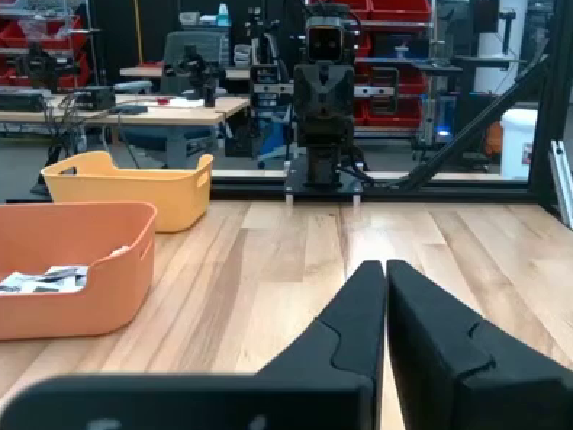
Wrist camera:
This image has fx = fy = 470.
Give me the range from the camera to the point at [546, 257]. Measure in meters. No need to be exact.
Somewhere near 0.55 m.
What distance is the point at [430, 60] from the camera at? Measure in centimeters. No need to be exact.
Approximately 407 cm.
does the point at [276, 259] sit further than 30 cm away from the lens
yes
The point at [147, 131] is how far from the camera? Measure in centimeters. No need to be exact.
239 cm.
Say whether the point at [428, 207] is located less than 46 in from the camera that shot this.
yes
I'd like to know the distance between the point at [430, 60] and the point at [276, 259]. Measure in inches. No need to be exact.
I'd say 158 in.
